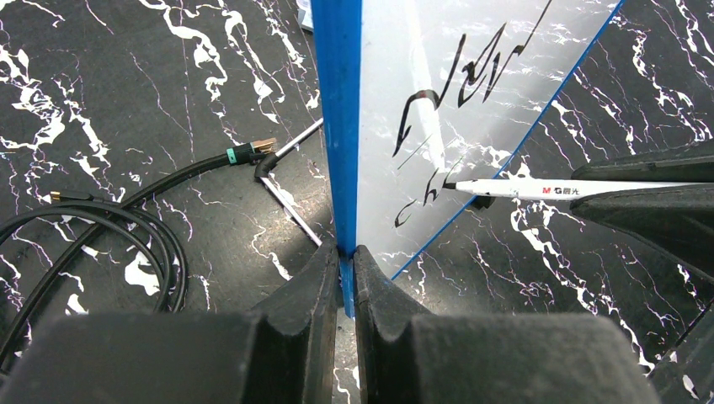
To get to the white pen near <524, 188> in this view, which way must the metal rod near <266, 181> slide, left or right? right
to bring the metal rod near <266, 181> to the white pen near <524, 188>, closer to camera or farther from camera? closer
